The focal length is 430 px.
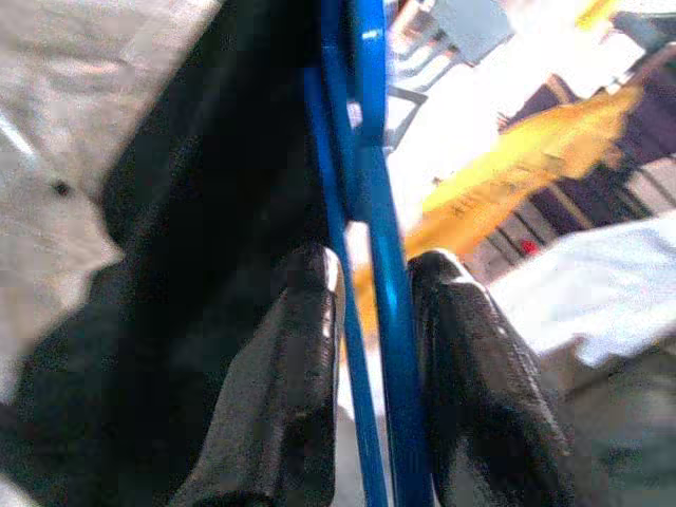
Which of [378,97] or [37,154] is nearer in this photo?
[378,97]

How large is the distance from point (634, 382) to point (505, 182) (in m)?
0.695

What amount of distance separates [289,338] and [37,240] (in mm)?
943

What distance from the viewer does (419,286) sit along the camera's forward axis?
0.085 meters

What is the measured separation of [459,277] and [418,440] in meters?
0.031

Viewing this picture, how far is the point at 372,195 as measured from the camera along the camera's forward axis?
3.63 inches

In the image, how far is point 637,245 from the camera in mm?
471

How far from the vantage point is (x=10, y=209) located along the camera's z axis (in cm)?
81.8

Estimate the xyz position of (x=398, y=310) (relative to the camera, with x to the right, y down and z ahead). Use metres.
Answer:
(0.012, 0.011, 0.081)

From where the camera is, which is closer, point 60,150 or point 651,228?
point 651,228

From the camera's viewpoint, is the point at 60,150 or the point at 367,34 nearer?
the point at 367,34

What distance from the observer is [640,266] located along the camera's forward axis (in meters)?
0.494

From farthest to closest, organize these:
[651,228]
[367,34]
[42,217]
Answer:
1. [42,217]
2. [651,228]
3. [367,34]

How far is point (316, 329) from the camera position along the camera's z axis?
0.221 ft

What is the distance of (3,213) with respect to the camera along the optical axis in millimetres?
811

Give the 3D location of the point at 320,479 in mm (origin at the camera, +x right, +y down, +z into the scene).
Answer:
(-2, 32, 59)

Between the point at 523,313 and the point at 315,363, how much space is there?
1.799ft

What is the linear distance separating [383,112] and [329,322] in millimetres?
55

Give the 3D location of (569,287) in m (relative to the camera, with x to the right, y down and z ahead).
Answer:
(0.286, 0.046, 0.521)

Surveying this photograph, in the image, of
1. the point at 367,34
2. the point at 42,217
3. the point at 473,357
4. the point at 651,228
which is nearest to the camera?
the point at 473,357

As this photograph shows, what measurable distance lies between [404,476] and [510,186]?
1.753 feet

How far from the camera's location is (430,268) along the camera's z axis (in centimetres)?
8.8

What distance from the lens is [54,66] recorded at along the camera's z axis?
3.386ft
